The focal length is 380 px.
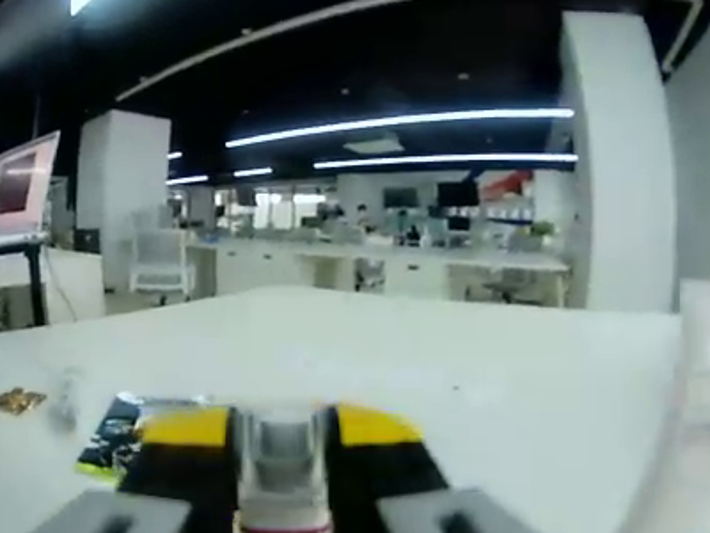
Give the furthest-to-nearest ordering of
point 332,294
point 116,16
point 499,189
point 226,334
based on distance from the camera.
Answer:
point 499,189 > point 116,16 > point 332,294 > point 226,334

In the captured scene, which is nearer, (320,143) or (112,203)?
(112,203)

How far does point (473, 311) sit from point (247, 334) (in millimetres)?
538

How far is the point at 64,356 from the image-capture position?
0.43 metres

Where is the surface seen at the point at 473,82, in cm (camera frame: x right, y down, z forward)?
(143.3, -202.8, 373.8)

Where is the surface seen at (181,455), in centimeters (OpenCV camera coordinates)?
(-3.8, 4.6, 7.3)

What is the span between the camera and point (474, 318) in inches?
32.26

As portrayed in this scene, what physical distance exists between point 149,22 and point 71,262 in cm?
232.3

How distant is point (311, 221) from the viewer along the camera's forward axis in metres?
4.99

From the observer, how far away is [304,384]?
46.2 centimetres

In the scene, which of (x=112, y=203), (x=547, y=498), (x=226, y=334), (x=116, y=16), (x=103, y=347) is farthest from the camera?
(x=112, y=203)

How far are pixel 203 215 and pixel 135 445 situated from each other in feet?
17.13

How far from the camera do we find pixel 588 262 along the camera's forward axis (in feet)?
7.35

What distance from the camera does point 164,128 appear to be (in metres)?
4.54

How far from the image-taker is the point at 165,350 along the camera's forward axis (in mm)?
529

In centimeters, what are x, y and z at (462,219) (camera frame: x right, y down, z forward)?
(155.8, -64.8, 517.8)

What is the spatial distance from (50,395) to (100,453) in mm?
153

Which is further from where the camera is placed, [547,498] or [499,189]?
[499,189]

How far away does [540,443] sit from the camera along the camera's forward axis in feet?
1.02

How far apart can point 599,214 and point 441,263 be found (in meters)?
1.21

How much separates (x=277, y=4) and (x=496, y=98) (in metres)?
2.89

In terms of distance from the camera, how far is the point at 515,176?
4.98 m

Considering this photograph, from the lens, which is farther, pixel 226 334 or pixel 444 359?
pixel 226 334
